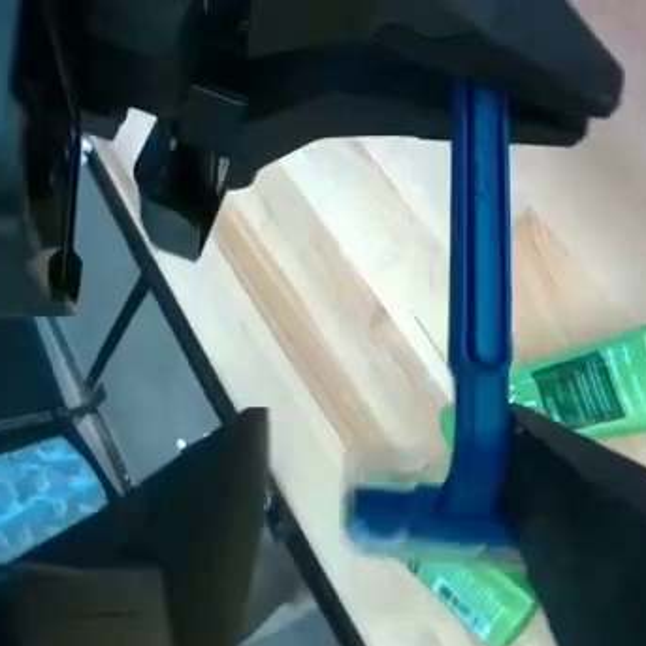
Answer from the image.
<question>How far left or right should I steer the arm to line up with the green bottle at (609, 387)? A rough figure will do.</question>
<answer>right 9 cm</answer>
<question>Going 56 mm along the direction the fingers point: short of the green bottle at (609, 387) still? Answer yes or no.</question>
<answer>yes</answer>
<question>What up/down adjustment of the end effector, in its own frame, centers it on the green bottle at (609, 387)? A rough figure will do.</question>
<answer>down 4 cm</answer>
